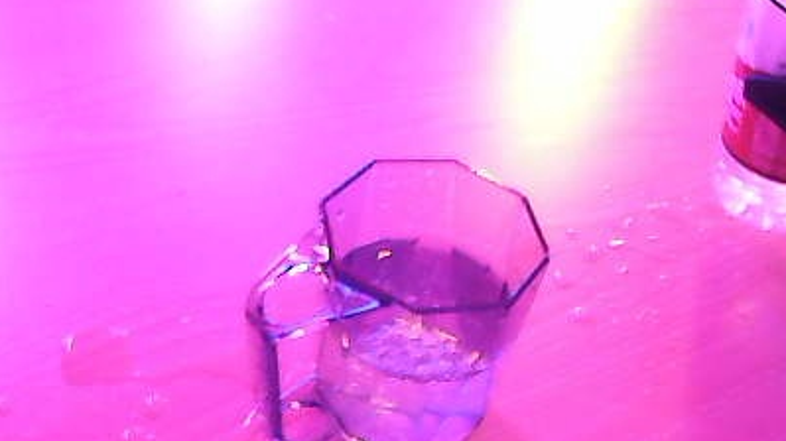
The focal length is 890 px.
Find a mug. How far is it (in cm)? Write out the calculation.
Position in the image: (385, 319)
Edge pixels: (276, 263), (499, 357)
Span in the image = √((499 - 276)² + (357 - 263)²) = 242 px
Physical span ≈ 8.7 cm
Depth = focal length × physical span / span in the image = 890 × 8.7 / 242 = 32.0 cm
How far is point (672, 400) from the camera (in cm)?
41.8
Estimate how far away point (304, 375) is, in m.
0.350
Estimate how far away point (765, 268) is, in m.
0.500
